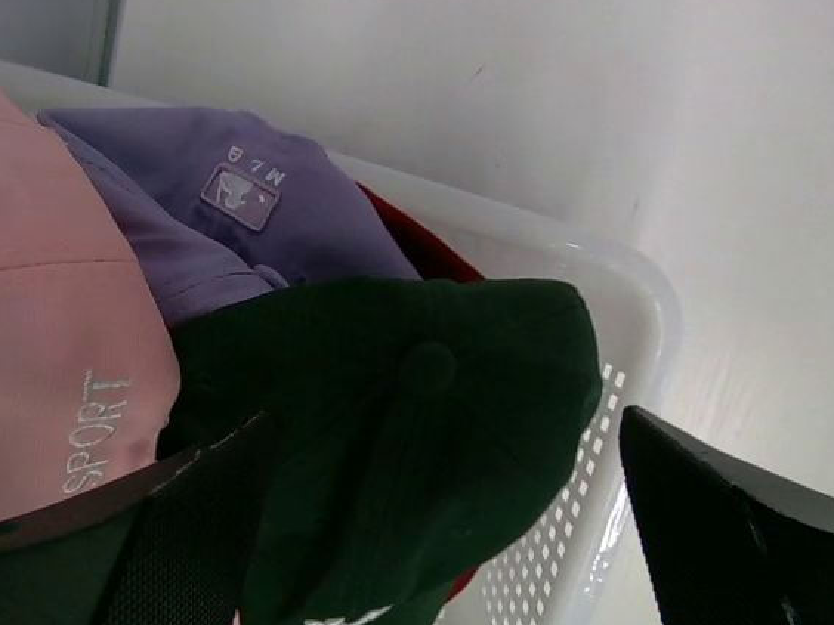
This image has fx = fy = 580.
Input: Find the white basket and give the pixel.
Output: x=626, y=308
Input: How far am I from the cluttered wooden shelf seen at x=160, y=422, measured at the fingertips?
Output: Not visible
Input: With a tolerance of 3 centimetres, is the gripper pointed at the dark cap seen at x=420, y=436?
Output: Yes
